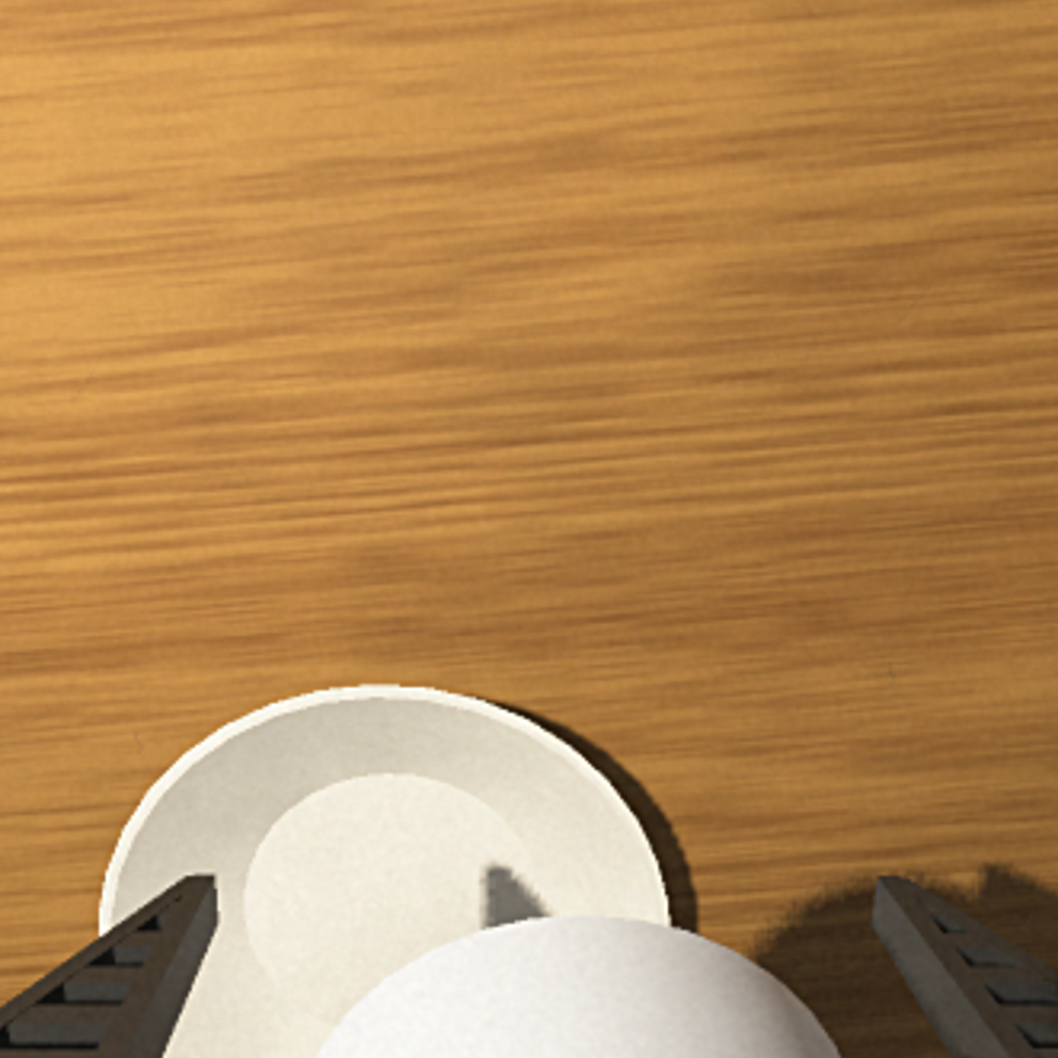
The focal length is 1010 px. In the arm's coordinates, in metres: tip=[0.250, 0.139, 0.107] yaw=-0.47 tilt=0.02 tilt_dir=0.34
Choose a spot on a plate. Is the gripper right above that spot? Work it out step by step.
Plate: pixel (365, 858)
Where the gripper would land: (518, 670)
Error right in the picture ≈ -0.039 m
Error up in the picture ≈ -0.051 m
Picture right, in the arm's axes = (cos(yaw), sin(yaw)) = (cos(-0.47), sin(-0.47)) = (0.892, -0.453)
Picture up, in the arm's axes = (-sin(yaw), cos(yaw)) = (0.453, 0.892)
Move = error right × picture right + error up × picture up = -0.039 × (0.892, -0.453) + (-0.051) × (0.453, 0.892) = (-0.058, -0.028) m
Target = tip + move = (0.250, 0.139) + (-0.058, -0.028) = (0.192, 0.111) m
Distance to move = √((-0.058)² + (-0.028)²) = 0.064 m
Lined up (within 0.02 m)? 0.064 ≥ 0.02, so no
